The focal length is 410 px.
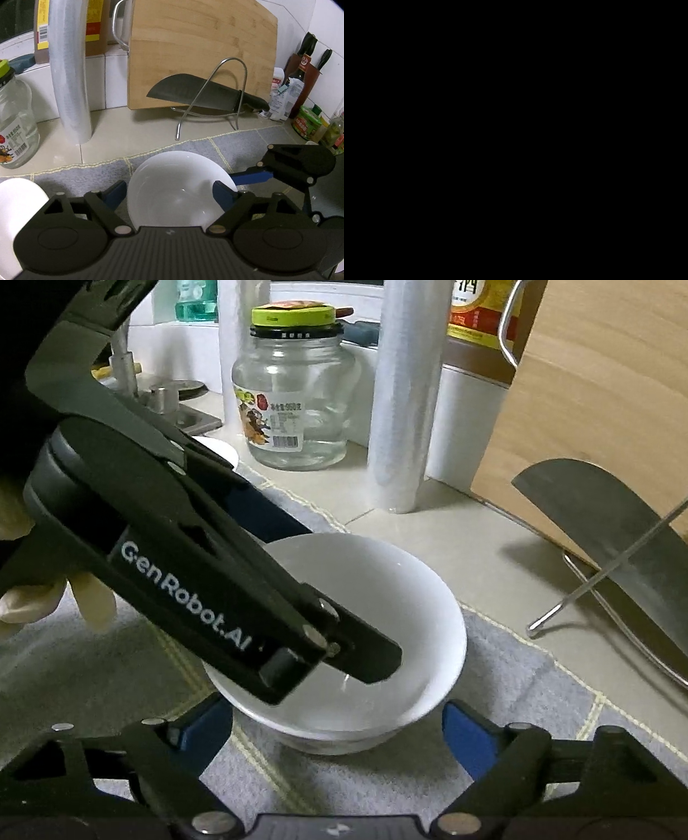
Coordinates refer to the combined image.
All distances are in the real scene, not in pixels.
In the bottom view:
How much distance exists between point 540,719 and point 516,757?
0.14 m

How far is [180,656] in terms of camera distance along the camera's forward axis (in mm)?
207

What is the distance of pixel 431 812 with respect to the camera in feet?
0.50

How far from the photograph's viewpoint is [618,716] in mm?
188

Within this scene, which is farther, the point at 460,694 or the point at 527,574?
the point at 527,574

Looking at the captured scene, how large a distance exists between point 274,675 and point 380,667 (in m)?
0.05

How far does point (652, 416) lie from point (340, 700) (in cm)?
22.4

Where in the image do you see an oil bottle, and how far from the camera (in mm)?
[485,294], 265 mm

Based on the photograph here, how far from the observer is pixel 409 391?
26.9cm

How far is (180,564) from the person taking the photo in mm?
78

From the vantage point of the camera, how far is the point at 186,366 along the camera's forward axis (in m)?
0.60

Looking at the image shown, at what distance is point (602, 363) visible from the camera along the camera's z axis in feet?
0.59

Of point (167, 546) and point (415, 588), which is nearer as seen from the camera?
point (167, 546)

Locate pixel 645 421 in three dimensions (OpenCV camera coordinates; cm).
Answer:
(16.1, -7.9, 17.2)

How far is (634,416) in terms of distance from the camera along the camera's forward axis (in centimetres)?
17.6

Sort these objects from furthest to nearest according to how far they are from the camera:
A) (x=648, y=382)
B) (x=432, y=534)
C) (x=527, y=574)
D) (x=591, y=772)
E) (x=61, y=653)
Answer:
(x=432, y=534), (x=527, y=574), (x=61, y=653), (x=648, y=382), (x=591, y=772)

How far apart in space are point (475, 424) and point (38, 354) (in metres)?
0.32

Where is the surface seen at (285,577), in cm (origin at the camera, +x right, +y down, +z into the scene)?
(-1.5, 0.4, 10.6)
